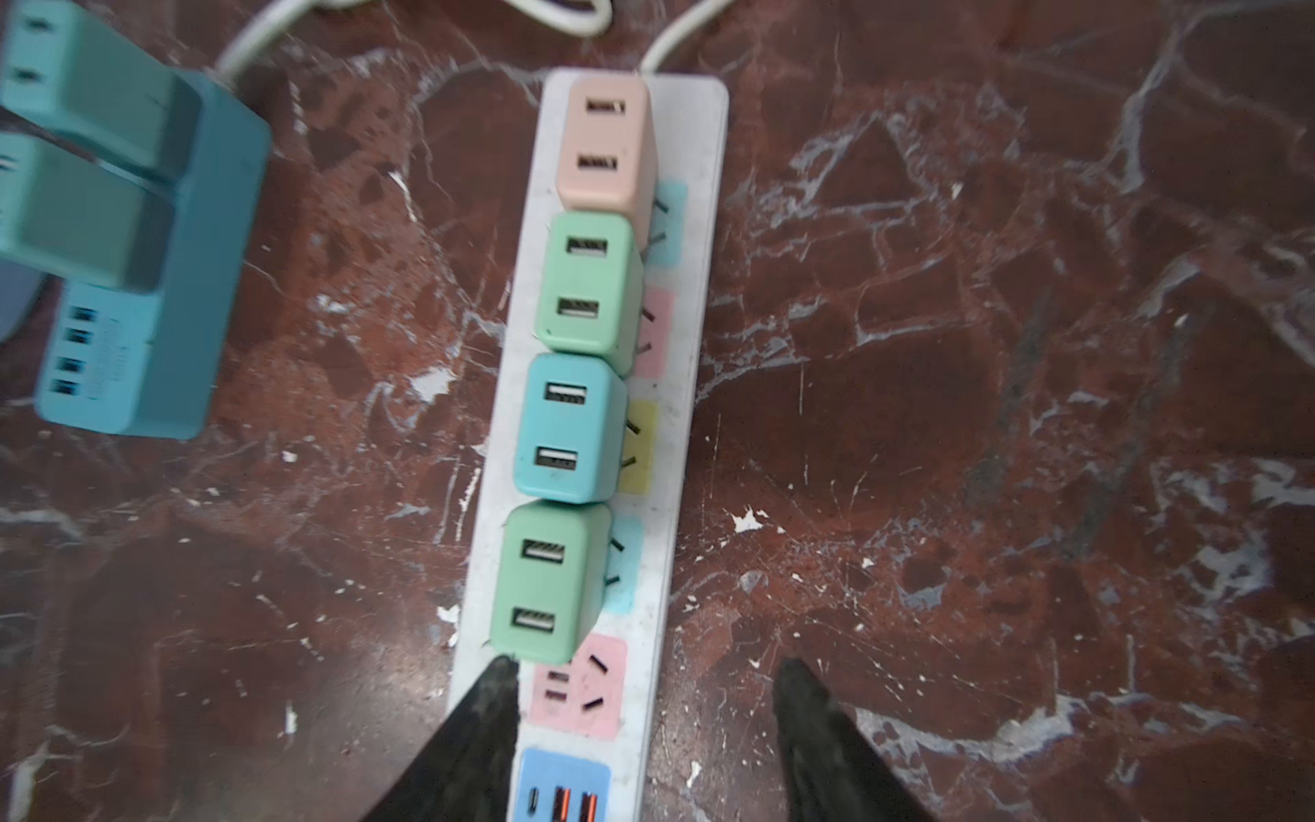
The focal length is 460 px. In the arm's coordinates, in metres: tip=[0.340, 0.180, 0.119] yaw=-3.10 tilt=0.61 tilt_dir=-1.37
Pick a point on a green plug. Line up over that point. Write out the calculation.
Green plug: at (552, 579)
Spot straight below the gripper: (659, 587)
Gap right in the image: about -0.027 m
Gap up in the image: about 0.012 m
Image right, in the arm's axes = (cos(yaw), sin(yaw)) = (cos(-3.10), sin(-3.10)) = (-0.999, -0.042)
Image up, in the arm's axes = (-sin(yaw), cos(yaw)) = (0.042, -0.999)
Move = gap right * image right + gap up * image up = -0.027 * (-0.999, -0.042) + 0.012 * (0.042, -0.999) = (0.027, -0.011) m
Goal = tip + move = (0.340, 0.180) + (0.027, -0.011) = (0.367, 0.169) m
Distance to move = sqrt(0.027^2 + (-0.011)^2) = 0.029 m
Lined up already (within 0.02 m)? 0.029 >= 0.02, so no
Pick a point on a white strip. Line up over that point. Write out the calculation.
White strip: at (677, 427)
Spot straight below the gripper: (659, 587)
Gap right in the image: about 0.008 m
Gap up in the image: about 0.057 m
Image right, in the arm's axes = (cos(yaw), sin(yaw)) = (cos(-3.10), sin(-3.10)) = (-0.999, -0.042)
Image up, in the arm's axes = (-sin(yaw), cos(yaw)) = (0.042, -0.999)
Move = gap right * image right + gap up * image up = 0.008 * (-0.999, -0.042) + 0.057 * (0.042, -0.999) = (-0.006, -0.057) m
Goal = tip + move = (0.340, 0.180) + (-0.006, -0.057) = (0.334, 0.123) m
Distance to move = sqrt((-0.006)^2 + (-0.057)^2) = 0.057 m
Lined up already (within 0.02 m)? 0.057 >= 0.02, so no
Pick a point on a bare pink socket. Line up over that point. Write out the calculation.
Bare pink socket: at (579, 687)
Spot straight below the gripper: (659, 587)
Gap right in the image: about -0.029 m
Gap up in the image: about -0.034 m
Image right, in the arm's axes = (cos(yaw), sin(yaw)) = (cos(-3.10), sin(-3.10)) = (-0.999, -0.042)
Image up, in the arm's axes = (-sin(yaw), cos(yaw)) = (0.042, -0.999)
Move = gap right * image right + gap up * image up = -0.029 * (-0.999, -0.042) + (-0.034) * (0.042, -0.999) = (0.028, 0.035) m
Goal = tip + move = (0.340, 0.180) + (0.028, 0.035) = (0.368, 0.215) m
Distance to move = sqrt(0.028^2 + 0.035^2) = 0.045 m
Lined up already (within 0.02 m)? 0.045 >= 0.02, so no
